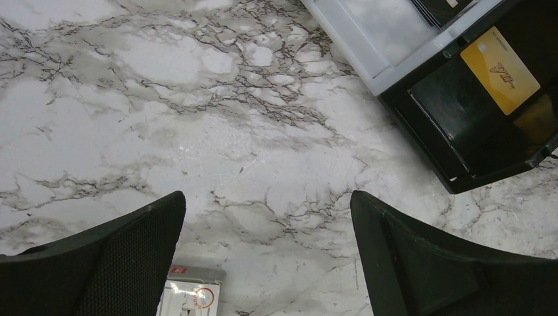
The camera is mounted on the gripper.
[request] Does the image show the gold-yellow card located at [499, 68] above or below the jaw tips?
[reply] Above.
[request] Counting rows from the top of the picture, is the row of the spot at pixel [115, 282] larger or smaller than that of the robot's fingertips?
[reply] Larger.
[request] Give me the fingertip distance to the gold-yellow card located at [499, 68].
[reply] About 314 millimeters.
